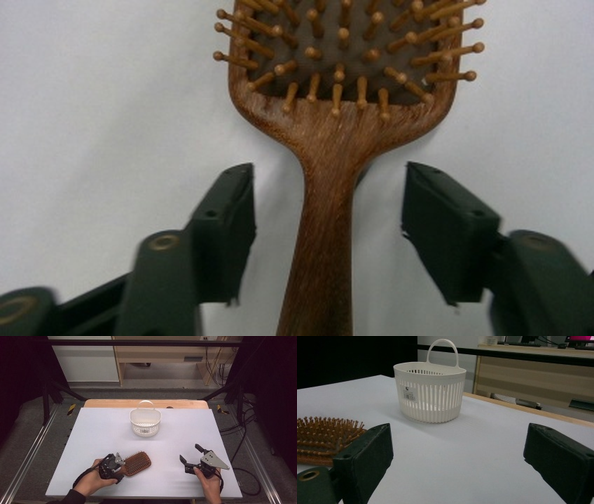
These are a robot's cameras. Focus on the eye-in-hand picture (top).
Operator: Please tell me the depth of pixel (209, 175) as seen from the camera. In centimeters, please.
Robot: 12.6 cm
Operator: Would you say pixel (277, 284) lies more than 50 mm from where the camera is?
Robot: yes
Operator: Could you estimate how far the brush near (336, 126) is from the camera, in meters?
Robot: 0.107 m
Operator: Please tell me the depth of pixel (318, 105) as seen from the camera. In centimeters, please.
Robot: 10.7 cm
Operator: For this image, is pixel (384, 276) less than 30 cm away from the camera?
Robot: yes
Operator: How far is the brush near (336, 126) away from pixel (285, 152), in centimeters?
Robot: 2.7 cm
